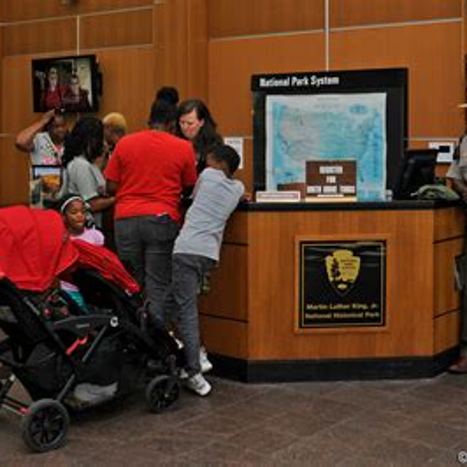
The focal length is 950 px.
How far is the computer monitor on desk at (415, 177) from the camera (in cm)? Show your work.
Edges: (408, 149), (408, 199)
True span ≈ 30.3 cm
Span in the image = 199 - 149 = 50 px
Distance = focal length · true span / span in the image = 950 · 30.3 / 50 = 575.7 cm
